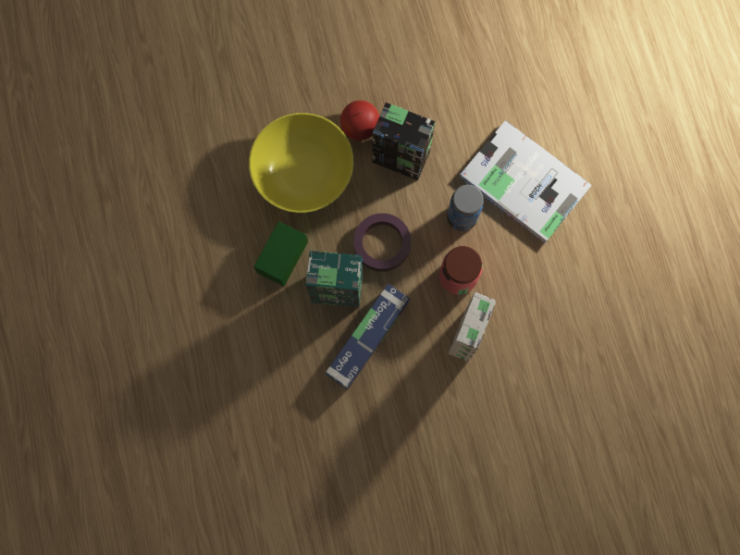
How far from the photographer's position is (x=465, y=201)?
172.6 cm

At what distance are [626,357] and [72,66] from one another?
1.224 metres

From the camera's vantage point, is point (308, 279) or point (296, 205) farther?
point (296, 205)

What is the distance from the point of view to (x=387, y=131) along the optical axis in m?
1.708

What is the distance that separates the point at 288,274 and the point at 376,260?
169 mm

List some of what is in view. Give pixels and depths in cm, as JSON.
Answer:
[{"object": "jar", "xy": [464, 207], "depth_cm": 172.4}, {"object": "book", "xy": [525, 181], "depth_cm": 183.4}]

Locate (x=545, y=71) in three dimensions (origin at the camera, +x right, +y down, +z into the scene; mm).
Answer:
(350, -411, 1906)

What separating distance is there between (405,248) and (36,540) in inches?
33.65

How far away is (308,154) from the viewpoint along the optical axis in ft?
6.122

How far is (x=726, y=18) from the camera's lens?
1.929m

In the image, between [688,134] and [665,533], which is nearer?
[665,533]

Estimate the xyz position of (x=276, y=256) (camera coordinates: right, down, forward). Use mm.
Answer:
(-174, -39, 1769)

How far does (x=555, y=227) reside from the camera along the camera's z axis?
181.5 cm

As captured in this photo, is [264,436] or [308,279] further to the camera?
[264,436]

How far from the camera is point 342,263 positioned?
1656mm

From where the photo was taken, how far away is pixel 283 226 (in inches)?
70.12

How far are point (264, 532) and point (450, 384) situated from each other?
0.432 m

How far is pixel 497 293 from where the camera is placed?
181.1cm
